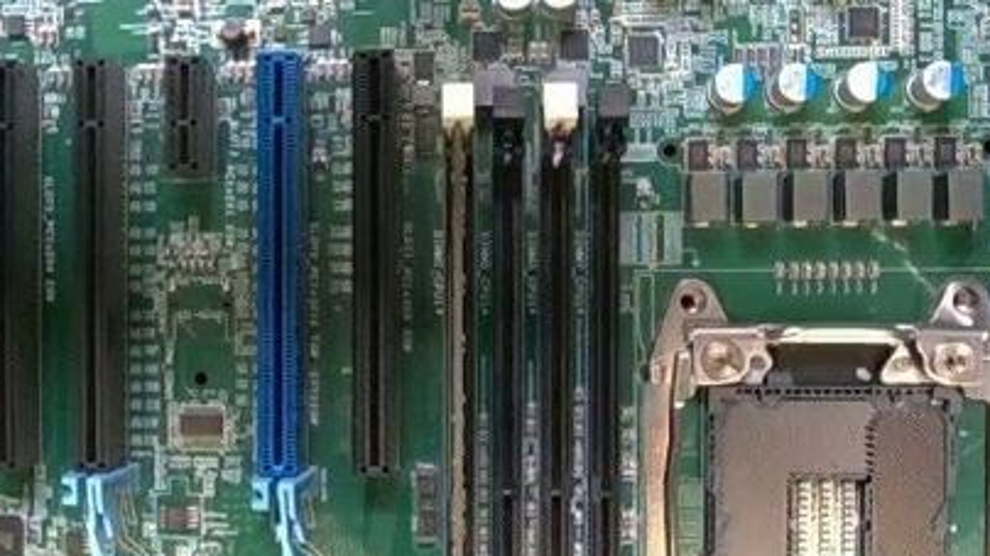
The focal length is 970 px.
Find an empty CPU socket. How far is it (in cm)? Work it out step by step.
Position in the image: (831, 515)
Edges: (714, 522), (947, 525)
Span in the image = √((947 - 714)² + (525 - 522)²) = 233 px
Real span ≈ 4.8 cm
Depth = focal length × real span / span in the image = 970 × 4.8 / 233 = 20.0 cm
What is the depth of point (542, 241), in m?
0.207
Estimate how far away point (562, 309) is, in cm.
20.6
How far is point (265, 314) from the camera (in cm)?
20.7
